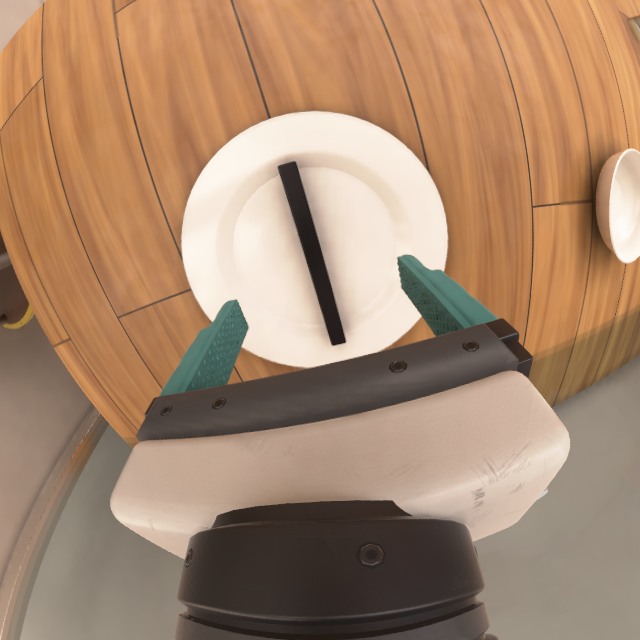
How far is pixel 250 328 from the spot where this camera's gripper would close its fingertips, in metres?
0.127

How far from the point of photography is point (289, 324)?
0.291 metres

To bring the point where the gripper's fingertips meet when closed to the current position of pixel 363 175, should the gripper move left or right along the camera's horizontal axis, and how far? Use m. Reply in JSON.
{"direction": "right", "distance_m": 0.039}

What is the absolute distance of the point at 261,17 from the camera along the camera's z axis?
143mm

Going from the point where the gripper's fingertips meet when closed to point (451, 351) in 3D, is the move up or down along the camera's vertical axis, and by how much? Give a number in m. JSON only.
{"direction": "down", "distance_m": 0.026}

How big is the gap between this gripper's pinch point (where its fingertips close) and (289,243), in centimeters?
9.1

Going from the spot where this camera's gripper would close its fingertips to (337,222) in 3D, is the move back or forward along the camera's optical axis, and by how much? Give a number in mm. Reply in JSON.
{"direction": "forward", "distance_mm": 59}

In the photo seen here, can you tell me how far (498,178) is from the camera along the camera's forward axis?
8.72 inches

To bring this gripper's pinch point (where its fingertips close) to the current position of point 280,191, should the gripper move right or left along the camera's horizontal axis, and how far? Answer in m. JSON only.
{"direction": "left", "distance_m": 0.035}

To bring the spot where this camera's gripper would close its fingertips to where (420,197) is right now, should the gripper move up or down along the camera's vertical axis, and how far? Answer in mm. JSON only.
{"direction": "up", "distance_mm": 93}

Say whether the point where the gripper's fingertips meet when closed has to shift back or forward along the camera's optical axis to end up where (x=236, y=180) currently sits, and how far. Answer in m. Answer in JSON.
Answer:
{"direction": "forward", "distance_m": 0.030}

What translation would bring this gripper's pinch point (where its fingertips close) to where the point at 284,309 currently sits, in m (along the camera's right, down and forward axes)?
(-0.036, 0.007, 0.101)

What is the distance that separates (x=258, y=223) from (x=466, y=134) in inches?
8.80

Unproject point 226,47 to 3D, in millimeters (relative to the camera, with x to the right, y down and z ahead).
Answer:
(-87, -253, 158)

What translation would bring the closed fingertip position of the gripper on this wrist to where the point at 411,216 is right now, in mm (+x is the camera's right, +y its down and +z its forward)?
(84, -77, 48)

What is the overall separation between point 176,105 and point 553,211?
42.7 centimetres

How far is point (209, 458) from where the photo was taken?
2.16 inches

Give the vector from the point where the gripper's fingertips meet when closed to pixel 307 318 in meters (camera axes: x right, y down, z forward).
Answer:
(-0.013, 0.016, 0.106)

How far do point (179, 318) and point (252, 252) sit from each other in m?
0.123

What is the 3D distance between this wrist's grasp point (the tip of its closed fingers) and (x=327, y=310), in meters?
0.078
